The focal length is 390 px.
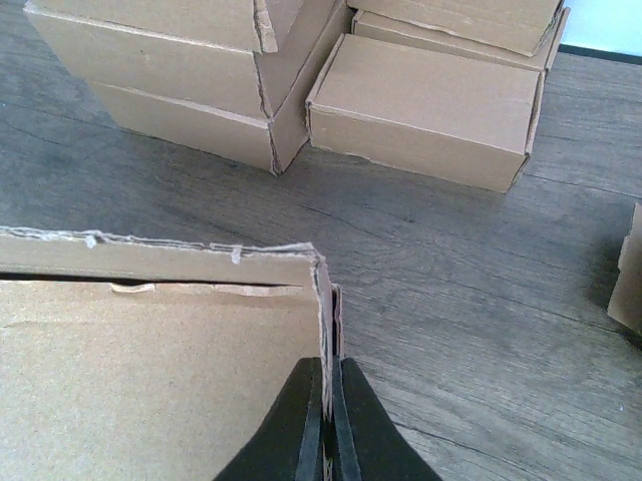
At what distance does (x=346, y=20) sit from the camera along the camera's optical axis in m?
0.381

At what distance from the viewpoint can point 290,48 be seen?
0.293 meters

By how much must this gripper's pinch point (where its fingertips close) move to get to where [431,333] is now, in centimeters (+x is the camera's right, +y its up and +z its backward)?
(8.2, -3.5, -19.5)

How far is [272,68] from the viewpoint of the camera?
0.909 feet

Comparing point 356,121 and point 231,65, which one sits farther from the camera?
point 356,121

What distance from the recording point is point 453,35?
1.159 feet

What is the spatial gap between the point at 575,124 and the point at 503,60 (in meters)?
0.100

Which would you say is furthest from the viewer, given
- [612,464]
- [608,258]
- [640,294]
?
[608,258]

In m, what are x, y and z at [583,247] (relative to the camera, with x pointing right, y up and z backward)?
(0.214, -0.005, -0.313)

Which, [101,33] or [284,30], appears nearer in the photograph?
[284,30]

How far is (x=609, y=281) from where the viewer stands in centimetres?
30.0

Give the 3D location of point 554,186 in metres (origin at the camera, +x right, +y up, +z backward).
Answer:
(0.206, 0.047, -0.339)

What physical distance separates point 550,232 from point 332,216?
18.0 centimetres

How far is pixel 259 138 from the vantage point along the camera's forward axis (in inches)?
12.60

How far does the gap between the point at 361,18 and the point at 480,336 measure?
0.307 m

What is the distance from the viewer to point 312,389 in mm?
77

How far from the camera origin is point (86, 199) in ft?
1.174

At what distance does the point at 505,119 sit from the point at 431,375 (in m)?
0.205

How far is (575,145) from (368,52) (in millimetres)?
208

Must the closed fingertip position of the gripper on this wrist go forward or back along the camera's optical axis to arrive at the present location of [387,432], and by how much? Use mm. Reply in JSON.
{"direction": "back", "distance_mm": 34}

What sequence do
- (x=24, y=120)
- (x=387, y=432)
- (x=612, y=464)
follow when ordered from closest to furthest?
(x=387, y=432)
(x=612, y=464)
(x=24, y=120)

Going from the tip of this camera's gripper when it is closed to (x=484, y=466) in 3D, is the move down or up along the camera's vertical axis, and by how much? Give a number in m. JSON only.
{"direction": "down", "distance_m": 0.112}

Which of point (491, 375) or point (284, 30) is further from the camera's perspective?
point (491, 375)

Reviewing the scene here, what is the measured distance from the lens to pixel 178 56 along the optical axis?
0.273 meters

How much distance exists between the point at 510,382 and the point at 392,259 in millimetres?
121

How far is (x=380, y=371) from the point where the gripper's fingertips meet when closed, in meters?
0.199

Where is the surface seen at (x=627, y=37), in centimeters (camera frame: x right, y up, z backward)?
(33.3, 22.0, -42.0)
